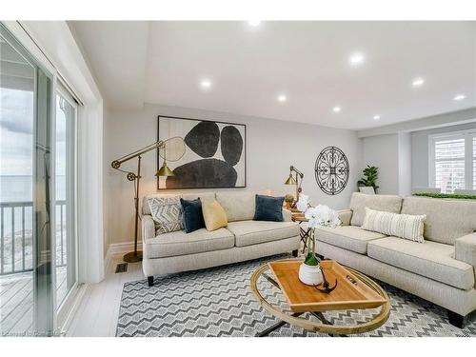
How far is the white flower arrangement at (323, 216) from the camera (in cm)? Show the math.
Edges: (305, 217), (338, 214)
Physical size ≈ 24.7 cm
Size in pixels = √((338 − 305)² + (217 − 214)²) = 33 px
Focal length ≈ 220 px
Depth = focal length × physical size / size in pixels = 220 × 24.7 / 33 = 164.7 cm
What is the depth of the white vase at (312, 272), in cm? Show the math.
Edges: (298, 274), (322, 274)
Physical size ≈ 17.3 cm
Size in pixels = 322 − 298 = 24 px
Depth = focal length × physical size / size in pixels = 220 × 17.3 / 24 = 158.6 cm
